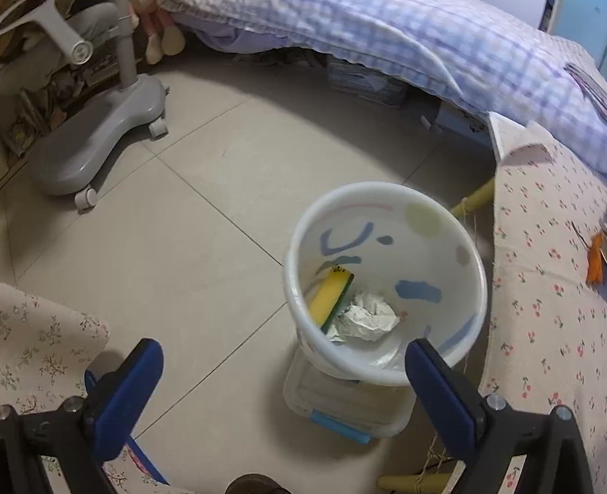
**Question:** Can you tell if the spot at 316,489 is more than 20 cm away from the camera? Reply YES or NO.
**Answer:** YES

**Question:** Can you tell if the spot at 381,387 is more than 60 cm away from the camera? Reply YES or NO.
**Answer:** NO

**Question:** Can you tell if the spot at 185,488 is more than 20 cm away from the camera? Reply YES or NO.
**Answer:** YES

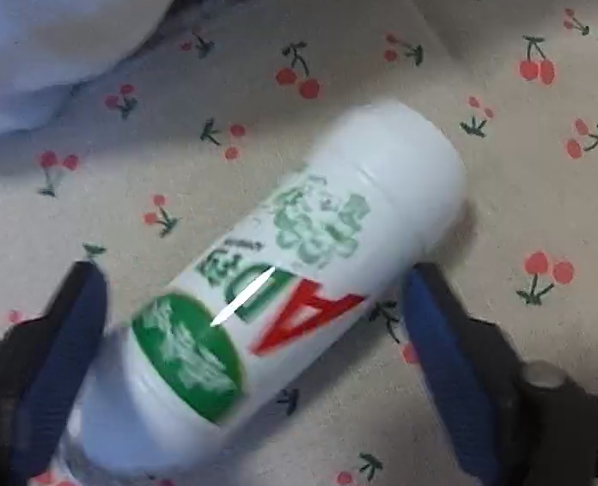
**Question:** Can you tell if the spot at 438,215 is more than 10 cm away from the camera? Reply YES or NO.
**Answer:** YES

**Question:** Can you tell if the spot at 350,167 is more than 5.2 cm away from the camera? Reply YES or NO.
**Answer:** YES

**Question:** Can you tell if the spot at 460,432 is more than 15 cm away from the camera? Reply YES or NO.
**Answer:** NO

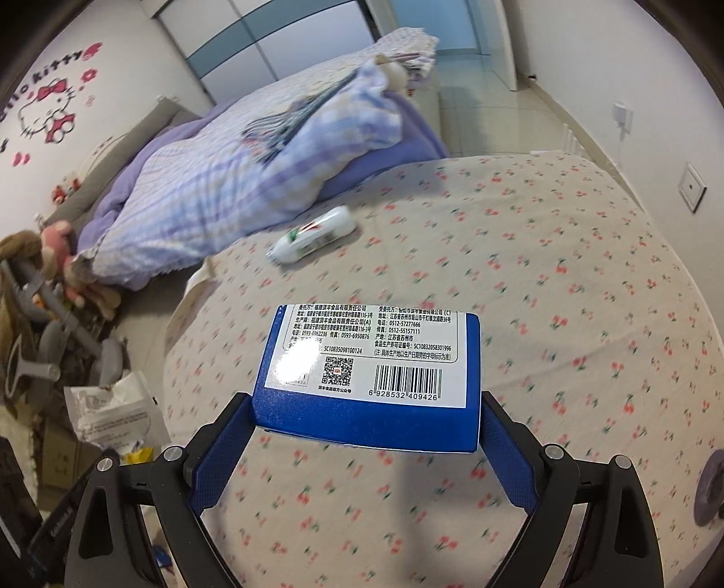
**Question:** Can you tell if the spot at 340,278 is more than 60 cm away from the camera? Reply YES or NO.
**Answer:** NO

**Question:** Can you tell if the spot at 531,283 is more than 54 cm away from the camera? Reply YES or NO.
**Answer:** NO

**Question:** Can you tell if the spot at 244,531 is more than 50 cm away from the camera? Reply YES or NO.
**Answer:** NO

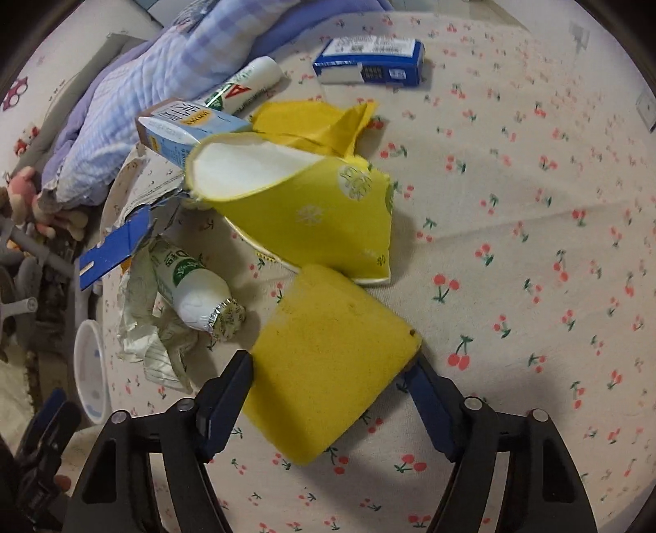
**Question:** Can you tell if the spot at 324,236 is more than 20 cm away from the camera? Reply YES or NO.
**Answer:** NO

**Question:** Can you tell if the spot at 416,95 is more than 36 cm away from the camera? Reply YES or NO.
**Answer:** NO

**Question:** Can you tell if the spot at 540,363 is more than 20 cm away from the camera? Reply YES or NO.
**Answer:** NO

